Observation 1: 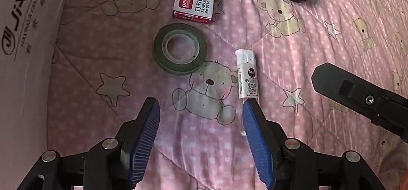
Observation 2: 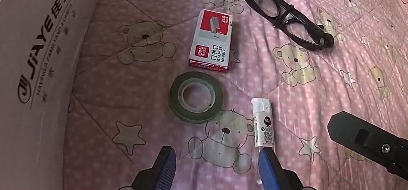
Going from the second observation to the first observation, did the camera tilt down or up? Down.
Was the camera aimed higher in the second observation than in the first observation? Yes.
